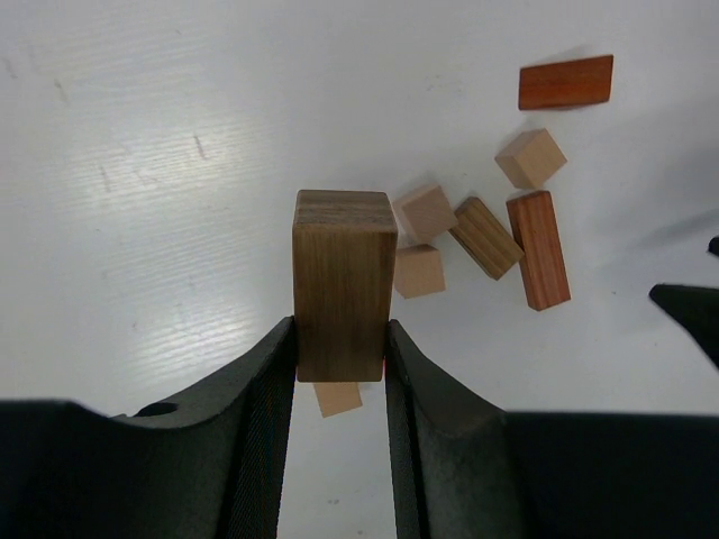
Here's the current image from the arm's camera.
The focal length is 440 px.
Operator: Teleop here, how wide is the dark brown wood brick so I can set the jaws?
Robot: 2.9 cm
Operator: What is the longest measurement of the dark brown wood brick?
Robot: 6.4 cm
